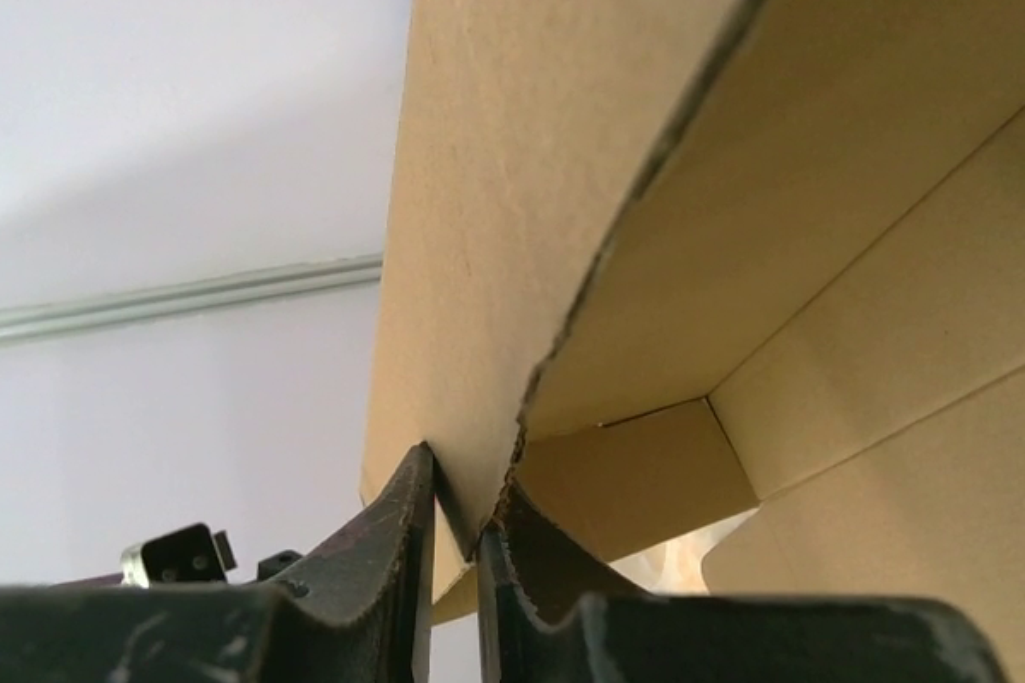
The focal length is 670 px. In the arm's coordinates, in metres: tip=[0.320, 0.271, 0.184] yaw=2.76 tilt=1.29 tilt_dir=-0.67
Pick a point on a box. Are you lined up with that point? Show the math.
Box: at (704, 278)
Where the gripper would land if lowered vertically: (1016, 349)
Gap right in the picture ≈ -0.040 m
Gap up in the picture ≈ 0.015 m
Picture right, in the arm's axes = (cos(yaw), sin(yaw)) = (cos(2.76), sin(2.76)) = (-0.928, 0.372)
Picture up, in the arm's axes = (-sin(yaw), cos(yaw)) = (-0.372, -0.928)
Move = gap right * picture right + gap up * picture up = -0.040 * (-0.928, 0.372) + 0.015 * (-0.372, -0.928) = (0.032, -0.029) m
New position = tip + move = (0.320, 0.271) + (0.032, -0.029) = (0.352, 0.242) m
Length of the move = sqrt(0.032^2 + (-0.029)^2) = 0.043 m
Lined up (within 0.02 m)? 0.043 >= 0.02, so no
